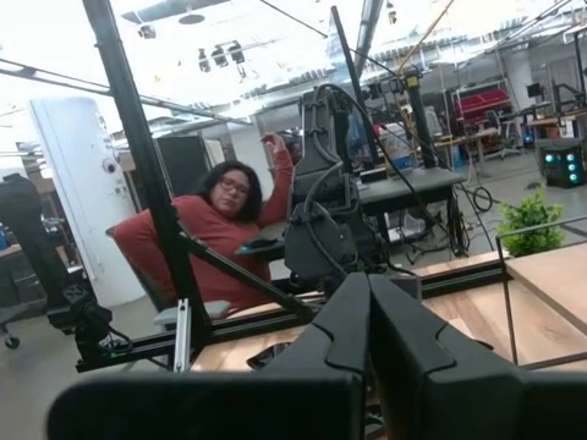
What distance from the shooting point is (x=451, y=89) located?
14.372 feet

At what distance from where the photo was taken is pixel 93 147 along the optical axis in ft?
12.32

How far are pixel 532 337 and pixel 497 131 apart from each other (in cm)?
441.1

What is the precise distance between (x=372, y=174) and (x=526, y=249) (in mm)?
1009

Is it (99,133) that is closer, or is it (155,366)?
(155,366)

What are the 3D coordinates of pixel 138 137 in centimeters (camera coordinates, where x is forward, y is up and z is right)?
(72.3, 14.4, -26.8)

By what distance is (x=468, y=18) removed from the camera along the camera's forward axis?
415.2cm

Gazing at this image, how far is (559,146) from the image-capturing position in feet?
12.94

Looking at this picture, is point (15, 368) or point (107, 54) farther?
point (15, 368)

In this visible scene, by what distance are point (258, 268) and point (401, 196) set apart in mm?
526

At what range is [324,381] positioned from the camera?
36 millimetres

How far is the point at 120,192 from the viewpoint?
386.3 centimetres

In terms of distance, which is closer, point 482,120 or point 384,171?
point 384,171

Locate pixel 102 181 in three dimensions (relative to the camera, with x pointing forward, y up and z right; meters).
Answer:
(3.779, 0.348, -1.723)

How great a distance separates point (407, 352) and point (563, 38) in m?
5.41

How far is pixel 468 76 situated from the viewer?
14.489ft

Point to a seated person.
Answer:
(225,232)

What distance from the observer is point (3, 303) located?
12.173 feet
